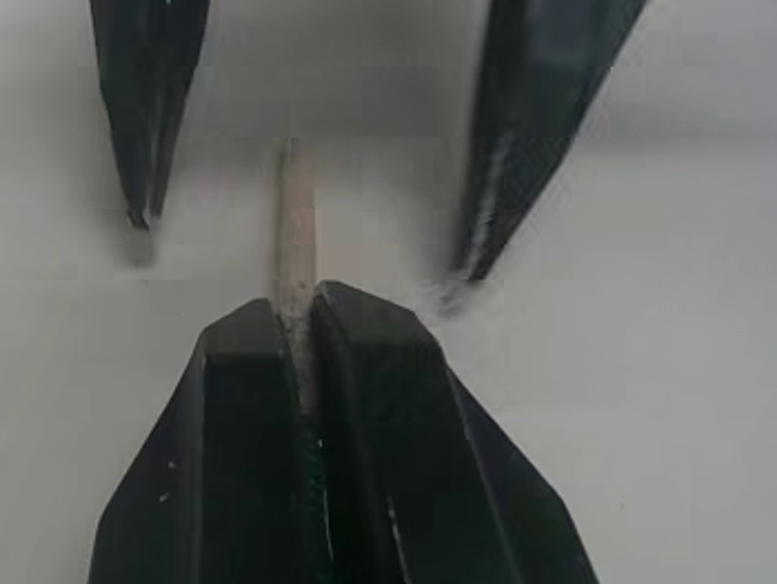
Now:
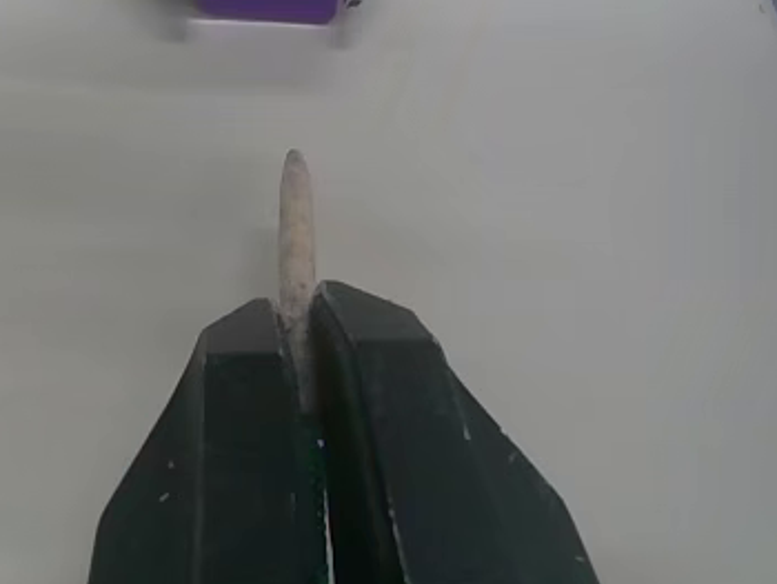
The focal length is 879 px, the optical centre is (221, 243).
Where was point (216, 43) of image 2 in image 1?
hidden
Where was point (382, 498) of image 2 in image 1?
on the gripper
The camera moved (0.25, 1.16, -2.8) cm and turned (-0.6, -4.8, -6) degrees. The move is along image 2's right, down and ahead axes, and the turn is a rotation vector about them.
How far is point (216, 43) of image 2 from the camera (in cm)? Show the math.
Match in image 1: hidden, so can't triangulate
Depth by eye ≈ 18.0 cm
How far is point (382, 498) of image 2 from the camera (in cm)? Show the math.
Match in image 1: it moves with the camera, so can't triangulate
Depth by eye ≈ 6.3 cm
